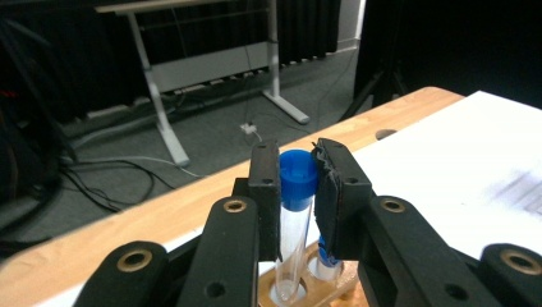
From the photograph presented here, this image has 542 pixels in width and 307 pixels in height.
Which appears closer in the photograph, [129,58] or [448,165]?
[448,165]

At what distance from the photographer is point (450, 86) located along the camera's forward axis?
1.156 meters

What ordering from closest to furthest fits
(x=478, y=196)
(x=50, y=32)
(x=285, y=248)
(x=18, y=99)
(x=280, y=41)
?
1. (x=285, y=248)
2. (x=478, y=196)
3. (x=18, y=99)
4. (x=50, y=32)
5. (x=280, y=41)

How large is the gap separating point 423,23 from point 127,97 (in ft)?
5.824

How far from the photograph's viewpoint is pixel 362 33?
1357 mm

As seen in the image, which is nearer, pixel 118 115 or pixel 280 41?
pixel 118 115

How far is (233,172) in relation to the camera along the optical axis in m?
0.410

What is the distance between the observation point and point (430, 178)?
1.176 ft

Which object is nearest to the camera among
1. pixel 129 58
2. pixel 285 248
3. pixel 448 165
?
pixel 285 248

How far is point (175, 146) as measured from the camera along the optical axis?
57.25 inches

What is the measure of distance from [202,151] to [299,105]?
726 millimetres

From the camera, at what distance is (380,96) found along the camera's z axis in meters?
1.539

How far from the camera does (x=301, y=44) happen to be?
2.297 meters

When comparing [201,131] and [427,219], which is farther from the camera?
[201,131]

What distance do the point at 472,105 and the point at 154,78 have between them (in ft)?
4.526

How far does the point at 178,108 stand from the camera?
1818 millimetres

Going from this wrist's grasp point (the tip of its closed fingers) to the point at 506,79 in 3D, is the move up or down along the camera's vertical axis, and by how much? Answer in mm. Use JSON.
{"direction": "up", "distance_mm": 255}

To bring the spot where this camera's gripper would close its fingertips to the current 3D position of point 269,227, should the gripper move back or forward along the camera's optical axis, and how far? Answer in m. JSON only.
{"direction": "back", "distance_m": 0.034}

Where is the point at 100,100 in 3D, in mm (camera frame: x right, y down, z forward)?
(-1098, -342, 1781)

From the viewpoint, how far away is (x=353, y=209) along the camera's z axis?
0.075m

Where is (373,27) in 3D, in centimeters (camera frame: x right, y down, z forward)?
(49.3, -59.7, 130.6)

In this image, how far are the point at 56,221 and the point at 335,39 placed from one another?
236.4 centimetres

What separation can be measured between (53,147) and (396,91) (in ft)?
5.666

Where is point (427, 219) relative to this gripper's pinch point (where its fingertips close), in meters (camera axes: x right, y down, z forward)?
(0.165, 0.067, 0.194)

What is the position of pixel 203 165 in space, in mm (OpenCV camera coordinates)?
(-327, 61, 1373)

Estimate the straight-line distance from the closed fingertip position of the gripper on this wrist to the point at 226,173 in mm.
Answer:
306

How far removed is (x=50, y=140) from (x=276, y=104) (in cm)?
121.5
